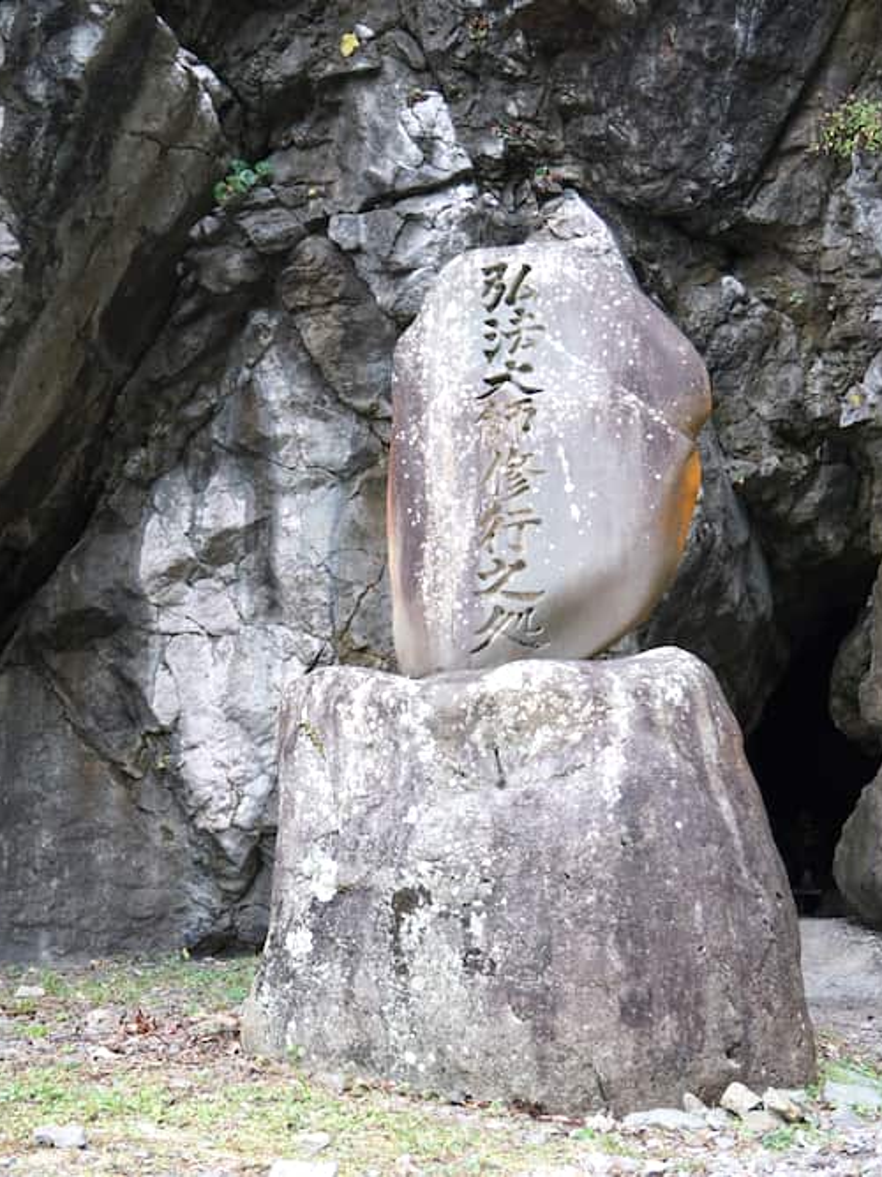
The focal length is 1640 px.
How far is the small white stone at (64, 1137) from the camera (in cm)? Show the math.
Edge pixels: (32, 1137), (87, 1137)
Real size: about 13.8 cm
Size in pixels = 87 - 32 = 55 px
Depth = focal length * real size / size in pixels = 1640 * 13.8 / 55 = 411.5 cm
